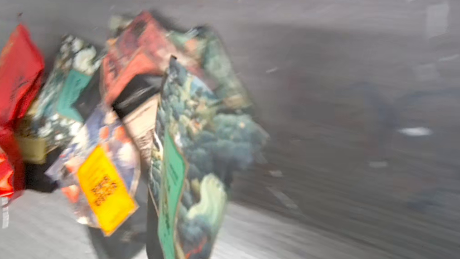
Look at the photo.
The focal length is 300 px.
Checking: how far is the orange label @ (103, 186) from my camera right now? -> Maybe 200 millimeters.
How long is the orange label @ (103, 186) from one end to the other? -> Approximately 47 millimeters.
